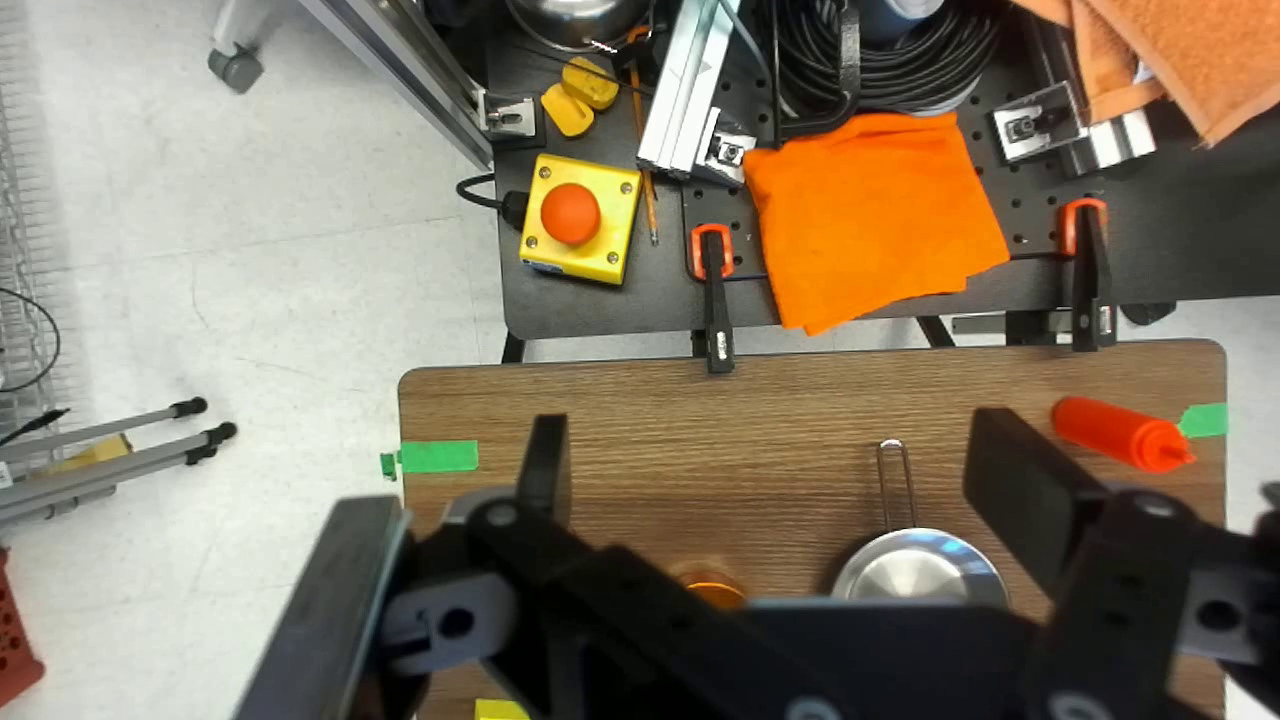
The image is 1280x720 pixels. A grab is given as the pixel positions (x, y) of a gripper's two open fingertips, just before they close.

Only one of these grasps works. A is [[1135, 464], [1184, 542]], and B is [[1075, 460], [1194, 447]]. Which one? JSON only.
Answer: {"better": "B", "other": "finger_hits_object"}

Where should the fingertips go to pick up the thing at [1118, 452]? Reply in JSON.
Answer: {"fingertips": [[1111, 474], [1141, 398]]}

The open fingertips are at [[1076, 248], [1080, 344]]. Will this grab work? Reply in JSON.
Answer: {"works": false, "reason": "too_narrow"}

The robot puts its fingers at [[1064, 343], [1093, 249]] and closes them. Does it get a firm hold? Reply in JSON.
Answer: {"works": false, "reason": "too_narrow"}

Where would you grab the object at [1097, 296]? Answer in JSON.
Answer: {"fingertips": [[1042, 283], [1118, 283]]}

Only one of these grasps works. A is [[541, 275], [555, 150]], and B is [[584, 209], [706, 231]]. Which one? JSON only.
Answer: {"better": "A", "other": "slips"}

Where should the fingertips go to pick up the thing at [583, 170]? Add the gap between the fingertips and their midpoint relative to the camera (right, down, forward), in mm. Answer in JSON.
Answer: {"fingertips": [[522, 208], [645, 235]], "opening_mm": 90, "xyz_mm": [-38, -98, 519]}

